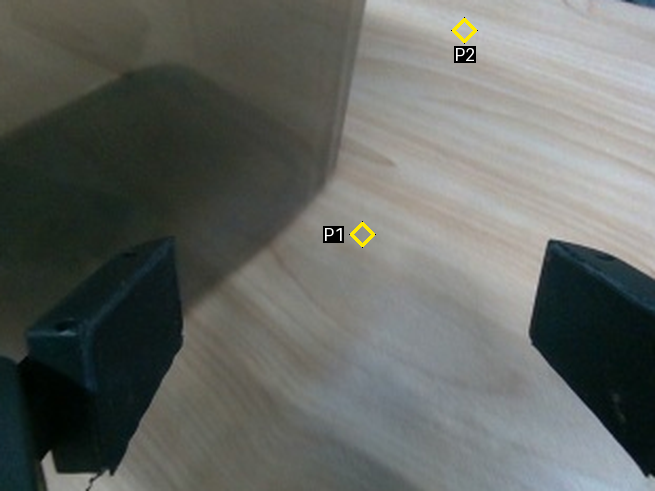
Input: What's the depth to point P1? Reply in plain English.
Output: It's 16.4 centimeters away.
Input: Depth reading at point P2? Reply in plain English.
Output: I'd estimate 24.6 centimeters.
